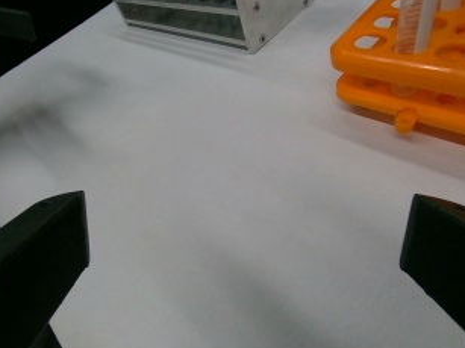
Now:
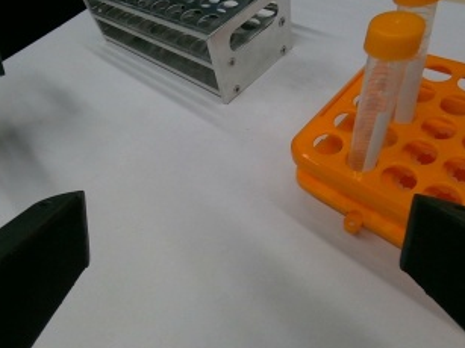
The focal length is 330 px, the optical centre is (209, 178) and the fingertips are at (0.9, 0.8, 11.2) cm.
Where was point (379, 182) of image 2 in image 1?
[435, 59]
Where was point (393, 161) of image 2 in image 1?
[446, 40]
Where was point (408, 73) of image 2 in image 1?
out of view
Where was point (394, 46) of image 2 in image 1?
out of view
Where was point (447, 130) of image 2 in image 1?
out of view
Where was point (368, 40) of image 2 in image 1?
out of view
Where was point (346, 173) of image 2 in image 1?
[395, 59]
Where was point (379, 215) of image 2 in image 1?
[437, 107]
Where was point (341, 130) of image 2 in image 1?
[384, 29]
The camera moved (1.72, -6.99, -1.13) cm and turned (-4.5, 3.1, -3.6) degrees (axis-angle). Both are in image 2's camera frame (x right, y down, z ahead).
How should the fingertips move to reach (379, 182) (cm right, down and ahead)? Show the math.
Match in image 1: (435, 59)
Lens distortion: small
Corrected for the turn = (435, 59) rotated by (4.5, -3.1, 3.6) degrees = (424, 48)
Disparity in y = 48 - 182 = -134 px
Pixels from centre = 48 - 178 = -130 px
Depth = (focal length * move down - pixels from centre * move ahead) / disparity = (330 * (-6.99) - (-130) * (-1.13)) / (-134) = (-2306.7 - 146.9) / (-134) = -2453.6 / (-134) = 18.3 cm
Right of the camera = (x - centre x) * depth / focal length = (379 - 209) * 18.3 / 330 = 9.4 cm
Down from the camera = (y - centre y) * depth / focal length = (182 - 178) * 18.3 / 330 = 0.2 cm
From the fingertips = (right, down, depth) - fingertips = (9.4, 0.2, 18.3) - (0.9, 0.8, 11.2) = (8.5, -0.6, 7.1) cm
If I closed now, would that point be between the fingertips? no
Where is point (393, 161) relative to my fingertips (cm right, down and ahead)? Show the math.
Match in image 1: (446, 40)
Lens distortion: small
Corrected for the turn = (446, 40) rotated by (4.5, -3.1, 3.6) degrees = (436, 29)
Disparity in y = 29 - 161 = -132 px
Pixels from centre = 29 - 178 = -149 px
Depth = (focal length * move down - pixels from centre * move ahead) / disparity = (330 * (-6.99) - (-149) * (-1.13)) / (-132) = (-2306.7 - 168.37) / (-132) = -2475.07 / (-132) = 18.8 cm
Right of the camera = (x - centre x) * depth / focal length = (393 - 209) * 18.8 / 330 = 10.5 cm
Down from the camera = (y - centre y) * depth / focal length = (161 - 178) * 18.8 / 330 = -1.0 cm
From the fingertips = (right, down, depth) - fingertips = (10.5, -1.0, 18.8) - (0.9, 0.8, 11.2) = (9.6, -1.8, 7.6) cm
If I closed now, would that point be between the fingertips? no
